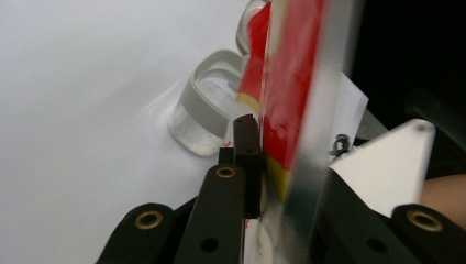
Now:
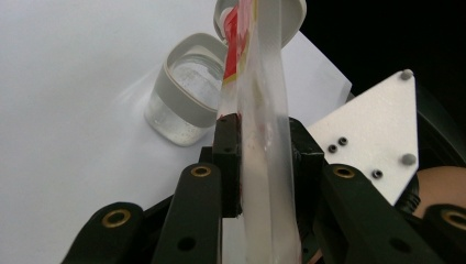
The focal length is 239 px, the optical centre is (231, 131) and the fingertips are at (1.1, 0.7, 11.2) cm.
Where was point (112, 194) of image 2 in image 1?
[137, 201]
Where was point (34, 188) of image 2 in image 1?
[67, 193]
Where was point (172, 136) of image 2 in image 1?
[193, 147]
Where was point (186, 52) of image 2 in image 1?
[210, 66]
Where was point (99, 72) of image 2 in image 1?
[127, 85]
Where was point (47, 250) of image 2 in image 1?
[77, 253]
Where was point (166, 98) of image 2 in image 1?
[190, 108]
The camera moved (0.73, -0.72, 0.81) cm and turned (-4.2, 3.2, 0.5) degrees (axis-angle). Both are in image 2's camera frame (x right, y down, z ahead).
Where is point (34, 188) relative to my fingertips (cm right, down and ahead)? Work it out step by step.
In image 1: (67, 193)
Lens distortion: small
Without the rotation = (67, 193) rotated by (4.2, -3.2, -0.5) degrees = (50, 178)
Parallax in x = 50 − 34 = 16 px
Pixels from centre = 50 − 231 = -181 px
Depth = (focal length × move right − pixels from centre × move ahead) / parallax = (239 × 0.73 − (-181) × 0.81) / 16 = (174.47 − (-146.61)) / 16 = 321.08 / 16 = 20.1 cm
Right of the camera ≈ -16.8 cm
Down from the camera ≈ 4.9 cm
Offset = (right, down, depth) − fingertips = (-16.8, 4.9, 20.1) − (1.1, 0.7, 11.2) = (-17.9, 4.2, 8.9) cm
Is that point where the fingertips would close? no
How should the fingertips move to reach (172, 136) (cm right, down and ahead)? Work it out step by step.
In image 1: (193, 147)
Lens distortion: small
Without the rotation = (193, 147) rotated by (4.2, -3.2, -0.5) degrees = (179, 130)
Parallax in x = 179 − 172 = 7 px, too small to triangulate
Estimated depth ≈ 26.5 cm
Right of the camera ≈ -6.7 cm
Down from the camera ≈ 0.6 cm
Offset = (right, down, depth) − fingertips = (-6.7, 0.6, 26.5) − (1.1, 0.7, 11.2) = (-7.8, -0.1, 15.3) cm
Is that point where the fingertips would close? no
